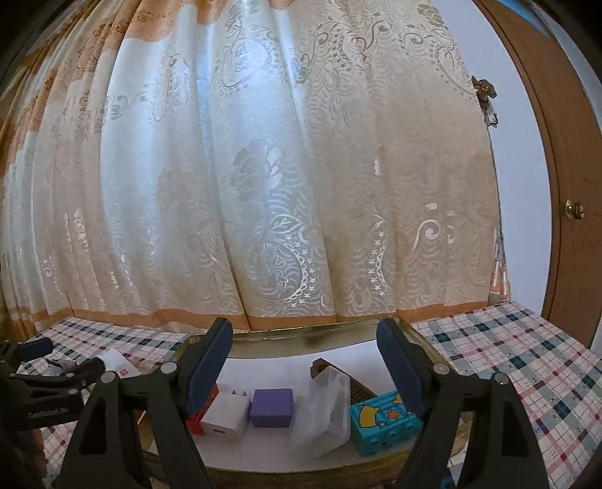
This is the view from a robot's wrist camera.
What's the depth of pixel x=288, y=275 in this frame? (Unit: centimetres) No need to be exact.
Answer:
Maybe 34 cm.
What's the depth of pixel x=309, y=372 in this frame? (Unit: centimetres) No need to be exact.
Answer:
Maybe 26 cm.
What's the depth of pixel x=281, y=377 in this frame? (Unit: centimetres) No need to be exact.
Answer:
Maybe 25 cm.
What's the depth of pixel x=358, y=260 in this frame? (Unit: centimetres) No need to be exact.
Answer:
Maybe 33 cm.
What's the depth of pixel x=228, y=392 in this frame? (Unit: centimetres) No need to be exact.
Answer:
Maybe 22 cm.
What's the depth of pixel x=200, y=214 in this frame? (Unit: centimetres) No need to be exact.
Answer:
Maybe 32 cm.
